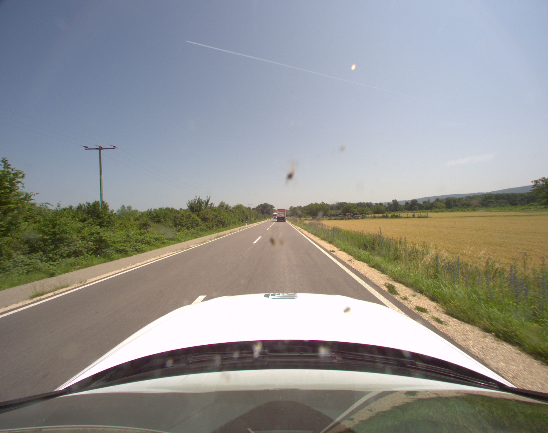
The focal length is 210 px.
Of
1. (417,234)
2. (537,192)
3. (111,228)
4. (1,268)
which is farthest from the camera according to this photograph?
(537,192)

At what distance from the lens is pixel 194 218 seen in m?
23.5

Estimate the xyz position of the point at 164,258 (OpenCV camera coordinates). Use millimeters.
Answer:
(-4621, 1758, 8364)

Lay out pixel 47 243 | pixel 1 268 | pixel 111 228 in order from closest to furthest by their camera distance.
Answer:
pixel 1 268 → pixel 47 243 → pixel 111 228

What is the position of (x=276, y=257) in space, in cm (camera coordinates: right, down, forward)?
(-5, 157, 774)

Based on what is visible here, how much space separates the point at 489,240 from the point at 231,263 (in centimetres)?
1591

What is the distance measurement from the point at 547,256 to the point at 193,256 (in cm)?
1502

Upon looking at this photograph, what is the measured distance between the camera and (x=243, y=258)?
7582 mm

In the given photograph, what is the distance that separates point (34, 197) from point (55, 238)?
215 cm

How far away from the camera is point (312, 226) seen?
75.8 feet

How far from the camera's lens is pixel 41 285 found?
249 inches

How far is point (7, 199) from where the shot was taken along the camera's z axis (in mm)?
7372

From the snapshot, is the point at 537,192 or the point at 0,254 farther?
the point at 537,192

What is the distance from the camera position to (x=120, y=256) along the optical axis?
10.6 m

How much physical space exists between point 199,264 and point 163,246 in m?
9.71

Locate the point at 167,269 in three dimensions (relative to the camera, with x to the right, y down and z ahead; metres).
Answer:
(-3.43, 1.68, 6.37)

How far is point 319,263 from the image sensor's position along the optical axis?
655cm

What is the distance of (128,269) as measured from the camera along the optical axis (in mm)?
6861

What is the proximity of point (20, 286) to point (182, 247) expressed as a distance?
7162 millimetres

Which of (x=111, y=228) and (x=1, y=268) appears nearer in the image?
(x=1, y=268)

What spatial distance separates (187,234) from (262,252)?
15.4 m

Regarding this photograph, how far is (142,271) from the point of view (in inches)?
253

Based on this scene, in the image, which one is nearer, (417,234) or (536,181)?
(417,234)
